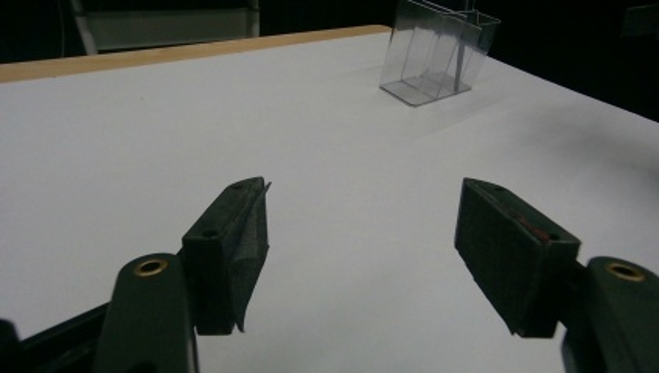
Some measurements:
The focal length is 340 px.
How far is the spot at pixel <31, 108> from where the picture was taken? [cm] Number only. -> 29
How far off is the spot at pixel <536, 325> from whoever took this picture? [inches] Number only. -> 3
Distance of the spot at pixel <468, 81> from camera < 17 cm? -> No.
